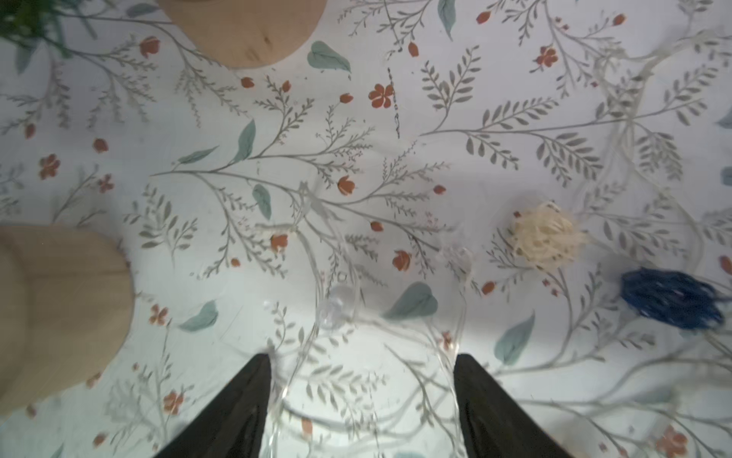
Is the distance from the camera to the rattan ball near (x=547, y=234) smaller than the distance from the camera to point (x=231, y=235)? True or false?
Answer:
true
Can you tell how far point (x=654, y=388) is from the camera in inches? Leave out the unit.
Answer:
5.5
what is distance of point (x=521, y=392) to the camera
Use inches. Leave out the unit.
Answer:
5.7
